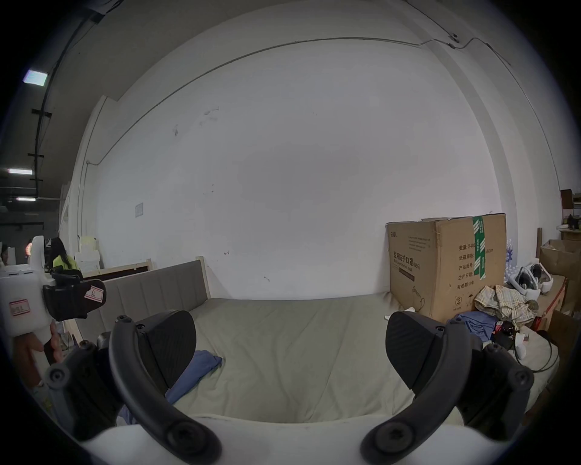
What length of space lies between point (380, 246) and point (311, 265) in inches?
20.50

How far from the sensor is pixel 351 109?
3.655 feet

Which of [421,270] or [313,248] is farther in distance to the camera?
[313,248]

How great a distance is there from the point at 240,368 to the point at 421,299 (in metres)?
0.83

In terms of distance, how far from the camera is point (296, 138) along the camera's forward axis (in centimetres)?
122.2

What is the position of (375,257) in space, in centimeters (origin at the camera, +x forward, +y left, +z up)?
(112.7, -60.5, -17.2)

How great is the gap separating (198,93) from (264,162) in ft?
4.87

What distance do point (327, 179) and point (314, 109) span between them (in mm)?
646

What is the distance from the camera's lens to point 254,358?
22.74 inches

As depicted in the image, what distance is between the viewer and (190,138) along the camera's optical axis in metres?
1.46

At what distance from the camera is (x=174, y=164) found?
1.51m

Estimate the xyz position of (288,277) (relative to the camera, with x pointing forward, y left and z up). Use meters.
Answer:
(1.263, 0.017, -0.335)

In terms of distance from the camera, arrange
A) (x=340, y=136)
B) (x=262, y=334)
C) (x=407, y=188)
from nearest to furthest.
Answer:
(x=262, y=334) < (x=407, y=188) < (x=340, y=136)

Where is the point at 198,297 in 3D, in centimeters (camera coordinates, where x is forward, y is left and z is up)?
(125.0, 76.7, -53.6)

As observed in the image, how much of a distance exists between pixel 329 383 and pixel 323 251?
87.9 centimetres

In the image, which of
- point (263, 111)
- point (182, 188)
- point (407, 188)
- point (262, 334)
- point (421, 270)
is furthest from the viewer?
point (182, 188)

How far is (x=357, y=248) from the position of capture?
3.789ft

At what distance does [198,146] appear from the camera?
1.43 meters

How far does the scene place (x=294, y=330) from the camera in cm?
79.2

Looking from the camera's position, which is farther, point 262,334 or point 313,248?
point 313,248

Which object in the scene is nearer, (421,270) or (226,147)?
(421,270)

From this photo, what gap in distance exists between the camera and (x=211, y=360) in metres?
0.53

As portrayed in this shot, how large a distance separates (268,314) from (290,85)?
6.263ft
